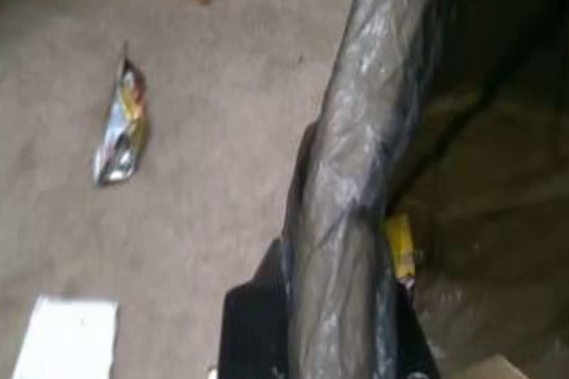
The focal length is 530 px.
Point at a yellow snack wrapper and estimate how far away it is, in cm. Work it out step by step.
Pixel: (121, 130)
Edges: (108, 115), (148, 126)
Apparent size = sqrt((148 - 108)^2 + (126 - 115)^2) = 41 px
Real size ≈ 6.1 cm
Distance = focal length * real size / apparent size = 530 * 6.1 / 41 = 78.9 cm
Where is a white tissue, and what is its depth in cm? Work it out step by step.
Pixel: (65, 374)
Edges: (16, 360), (112, 368)
Apparent size = sqrt((112 - 16)^2 + (368 - 360)^2) = 96 px
Real size ≈ 10.4 cm
Distance = focal length * real size / apparent size = 530 * 10.4 / 96 = 57.4 cm
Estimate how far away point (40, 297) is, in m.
0.621
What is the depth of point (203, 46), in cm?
97.5
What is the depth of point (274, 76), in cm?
93.5
